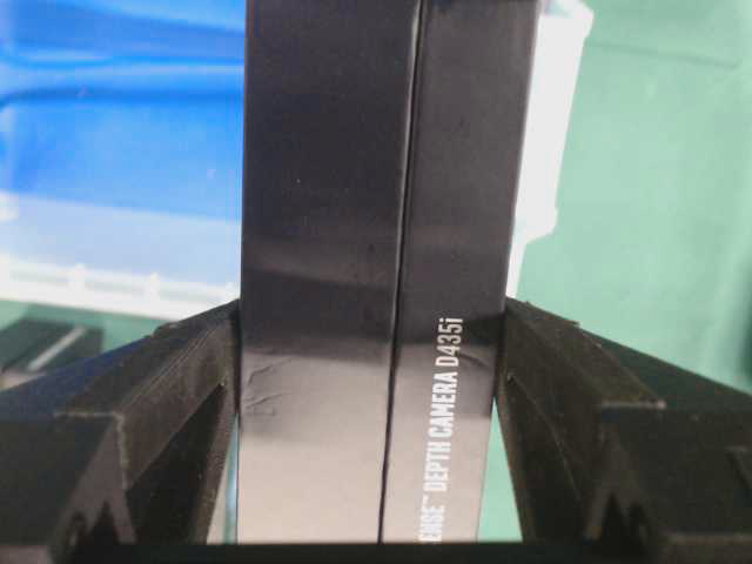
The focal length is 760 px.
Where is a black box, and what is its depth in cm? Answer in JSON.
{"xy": [476, 41], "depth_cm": 13.2}
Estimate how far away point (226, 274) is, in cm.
45.2
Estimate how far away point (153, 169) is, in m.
0.427
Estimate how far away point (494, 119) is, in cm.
13.6
